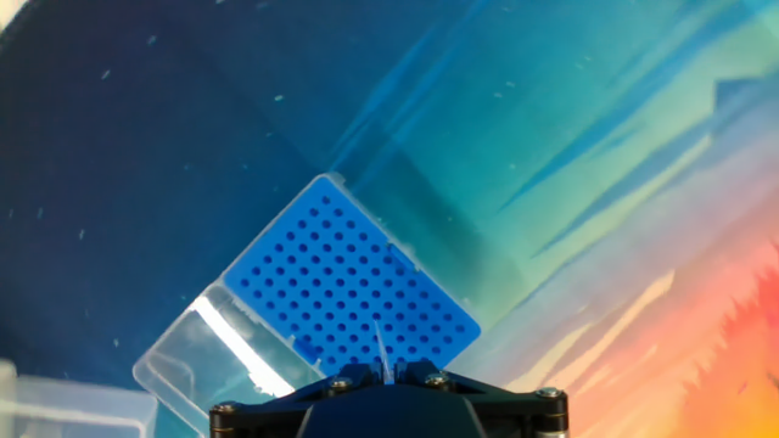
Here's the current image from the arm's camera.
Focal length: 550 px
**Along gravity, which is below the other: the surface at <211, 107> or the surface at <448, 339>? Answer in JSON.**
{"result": "surface at <211, 107>"}

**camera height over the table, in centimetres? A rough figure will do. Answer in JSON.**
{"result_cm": 31}

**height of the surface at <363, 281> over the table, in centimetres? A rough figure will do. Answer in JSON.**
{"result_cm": 3}

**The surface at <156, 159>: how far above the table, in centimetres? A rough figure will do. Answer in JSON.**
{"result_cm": 0}

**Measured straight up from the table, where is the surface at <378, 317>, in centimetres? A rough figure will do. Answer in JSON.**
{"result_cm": 3}

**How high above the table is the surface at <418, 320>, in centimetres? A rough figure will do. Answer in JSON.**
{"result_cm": 3}

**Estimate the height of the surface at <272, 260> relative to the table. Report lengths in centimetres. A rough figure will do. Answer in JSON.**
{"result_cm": 3}

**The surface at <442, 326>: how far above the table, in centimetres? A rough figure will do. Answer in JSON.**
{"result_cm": 3}

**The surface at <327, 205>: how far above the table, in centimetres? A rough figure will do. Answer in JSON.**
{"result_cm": 3}

